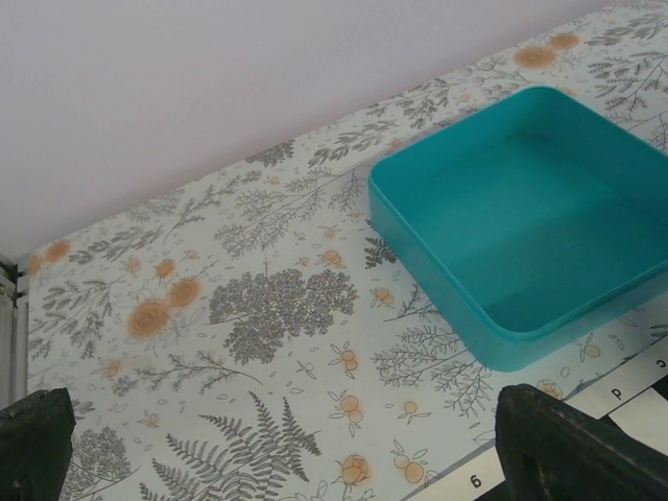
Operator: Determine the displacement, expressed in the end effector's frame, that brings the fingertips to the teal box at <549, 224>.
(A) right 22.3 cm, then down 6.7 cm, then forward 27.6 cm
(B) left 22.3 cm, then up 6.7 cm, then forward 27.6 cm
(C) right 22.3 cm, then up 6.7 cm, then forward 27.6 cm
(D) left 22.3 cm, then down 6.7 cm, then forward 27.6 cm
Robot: A
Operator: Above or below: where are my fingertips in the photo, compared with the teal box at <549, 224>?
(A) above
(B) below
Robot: B
